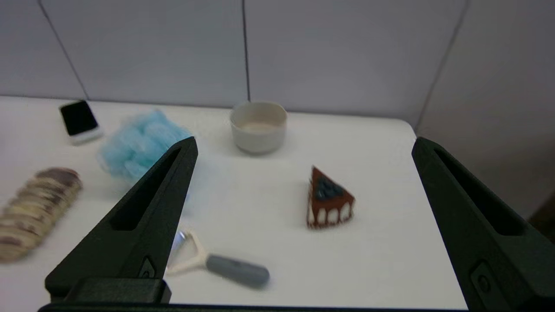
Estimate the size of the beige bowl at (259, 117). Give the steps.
Real span ~ 10.1 cm
Opposite edges: (231, 127), (285, 127)
Apparent span = 285 - 231 = 54 px
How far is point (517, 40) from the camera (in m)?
0.529
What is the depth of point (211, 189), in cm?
48.7
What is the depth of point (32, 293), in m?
0.350
